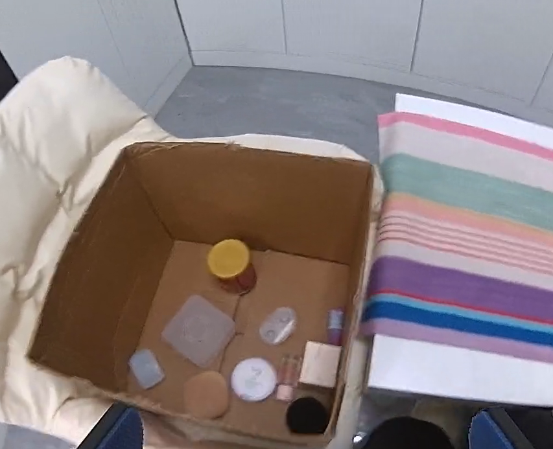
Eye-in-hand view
- What is the depth value of the white round compact located at [254, 377]? (Use 'can't see it' if it's out of view.)
- about 0.476 metres
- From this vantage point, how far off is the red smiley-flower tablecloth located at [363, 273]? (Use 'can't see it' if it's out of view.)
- can't see it
- Locate the striped cloth with one point. (Use 'can't see it' if it's out of view.)
- [521, 254]
- Where in the image do you see a beige square box, and how far from the camera (in m)? (Use 'can't see it' if it's out of view.)
- [321, 365], 0.444 metres
